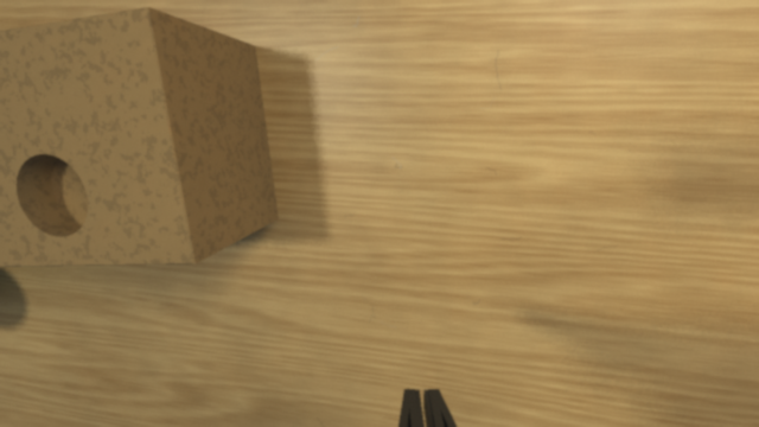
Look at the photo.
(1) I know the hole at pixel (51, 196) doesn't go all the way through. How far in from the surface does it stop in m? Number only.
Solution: 0.013
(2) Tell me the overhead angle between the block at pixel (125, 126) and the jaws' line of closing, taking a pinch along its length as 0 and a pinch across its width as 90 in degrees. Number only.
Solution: 5
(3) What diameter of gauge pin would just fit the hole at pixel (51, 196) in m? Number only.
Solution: 0.029
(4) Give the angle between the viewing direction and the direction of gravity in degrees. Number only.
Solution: 17
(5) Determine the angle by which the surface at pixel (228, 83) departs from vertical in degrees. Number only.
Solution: 0
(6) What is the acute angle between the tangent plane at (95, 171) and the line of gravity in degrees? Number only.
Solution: 90
